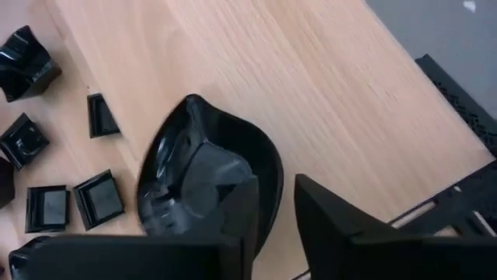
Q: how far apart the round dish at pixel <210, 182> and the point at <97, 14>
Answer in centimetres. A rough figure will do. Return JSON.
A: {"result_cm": 19}
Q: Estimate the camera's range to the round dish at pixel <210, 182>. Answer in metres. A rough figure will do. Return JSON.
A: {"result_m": 0.15}
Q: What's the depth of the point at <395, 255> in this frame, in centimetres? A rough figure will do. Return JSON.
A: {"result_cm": 4}
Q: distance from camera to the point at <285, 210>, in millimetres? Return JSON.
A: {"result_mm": 165}
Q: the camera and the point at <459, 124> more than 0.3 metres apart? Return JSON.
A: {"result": false}
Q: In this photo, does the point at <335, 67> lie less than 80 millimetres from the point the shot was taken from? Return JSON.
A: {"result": false}
